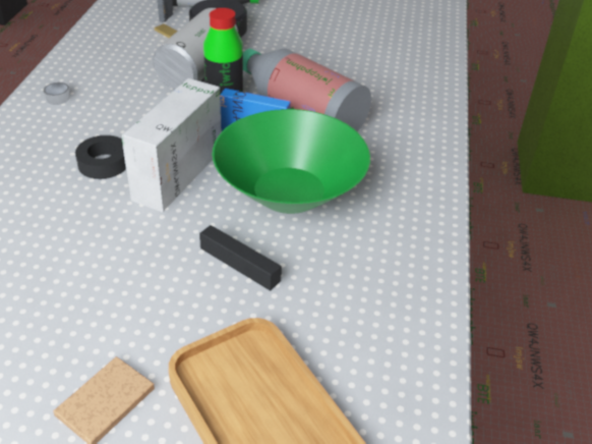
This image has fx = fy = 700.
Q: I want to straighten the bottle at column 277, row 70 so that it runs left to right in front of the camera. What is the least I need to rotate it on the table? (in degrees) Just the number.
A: 43
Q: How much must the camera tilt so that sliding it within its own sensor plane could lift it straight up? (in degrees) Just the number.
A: 42
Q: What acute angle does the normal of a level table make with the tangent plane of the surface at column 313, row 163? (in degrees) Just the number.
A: 42
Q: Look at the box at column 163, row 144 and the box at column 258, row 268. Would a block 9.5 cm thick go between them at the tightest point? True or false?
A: False.
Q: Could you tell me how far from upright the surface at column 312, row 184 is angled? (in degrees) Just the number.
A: 90
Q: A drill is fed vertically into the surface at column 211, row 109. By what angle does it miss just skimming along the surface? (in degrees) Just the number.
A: 0
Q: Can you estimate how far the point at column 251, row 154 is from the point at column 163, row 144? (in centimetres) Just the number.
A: 11.9
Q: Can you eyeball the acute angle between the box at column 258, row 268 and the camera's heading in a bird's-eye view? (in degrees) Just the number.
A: 55
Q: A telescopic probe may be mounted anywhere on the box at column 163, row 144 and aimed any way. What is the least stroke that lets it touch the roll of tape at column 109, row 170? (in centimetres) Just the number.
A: 3.7
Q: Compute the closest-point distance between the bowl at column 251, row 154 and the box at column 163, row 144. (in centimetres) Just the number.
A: 2.1
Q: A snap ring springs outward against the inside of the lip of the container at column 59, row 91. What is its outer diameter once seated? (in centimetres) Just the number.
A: 2.7
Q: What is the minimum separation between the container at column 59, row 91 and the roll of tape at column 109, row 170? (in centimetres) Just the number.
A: 11.2
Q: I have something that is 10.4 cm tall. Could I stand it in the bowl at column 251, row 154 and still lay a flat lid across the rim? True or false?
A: False.
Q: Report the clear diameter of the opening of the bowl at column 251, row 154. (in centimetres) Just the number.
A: 15.9
